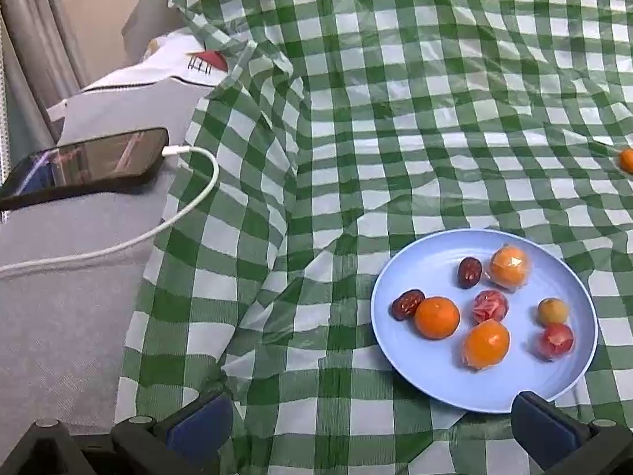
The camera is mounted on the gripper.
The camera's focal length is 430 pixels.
[request] To wedge a folded napkin into the gap between the small orange fruit located at x=437, y=318 and the phone, which side of the small orange fruit located at x=437, y=318 should it go against, from the camera's view: right or left?
[reply] left
[request] In which direction, rightward or leftward from the camera, would a sideways sweep of the phone bring it into contact with the small orange fruit located at x=437, y=318?
[reply] rightward
[request] Which side of the photo is the cloth located at x=437, y=67 not on, right or left?
[reply] left
